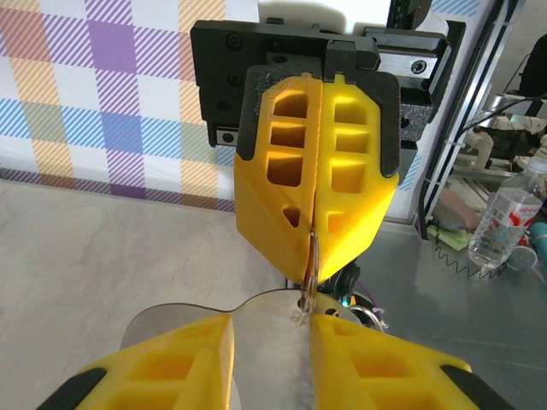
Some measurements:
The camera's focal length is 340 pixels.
In the actual world, the spot at pixel <360, 125> is how far from the spot at pixel <218, 262>? Answer: 52.3 cm
How far do you reckon the spot at pixel <89, 126> is from the spot at pixel <125, 172>? Answer: 12.5 cm
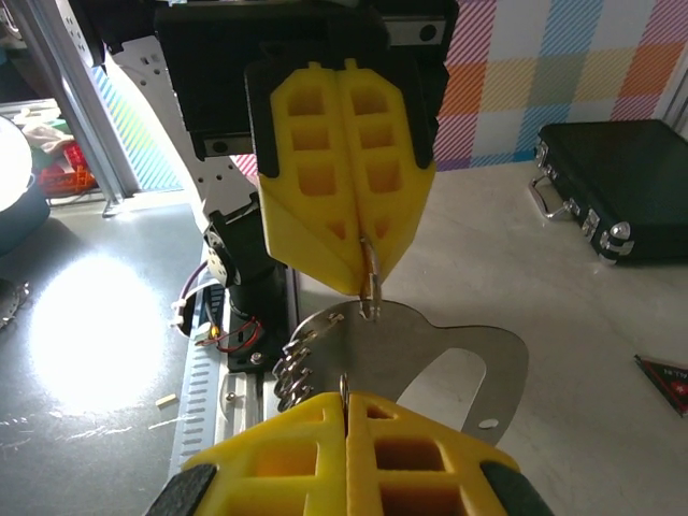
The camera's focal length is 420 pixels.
In the actual world, the spot at pixel <381, 474> is how far from the spot at pixel <196, 249>? Answer: 60.3 cm
How far do you reckon the spot at pixel <405, 163> is from the spot at pixel <507, 74>? Answer: 70.1 cm
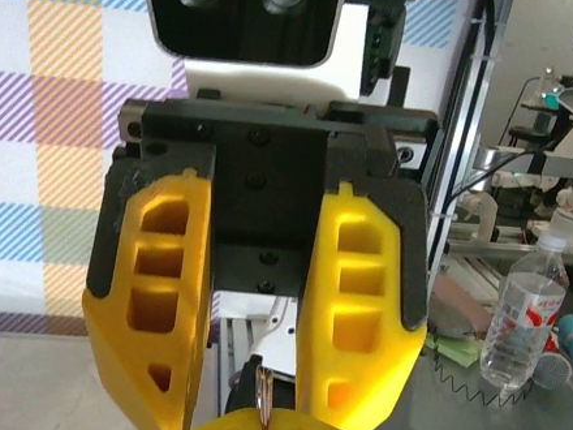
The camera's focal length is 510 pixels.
In the actual world, the spot at pixel <572, 167> is how far from the spot at pixel <451, 170>? Answer: 18.3 cm
How far do you reckon the spot at pixel <404, 59> is from the spot at pixel <67, 44>? Answer: 42.8 cm
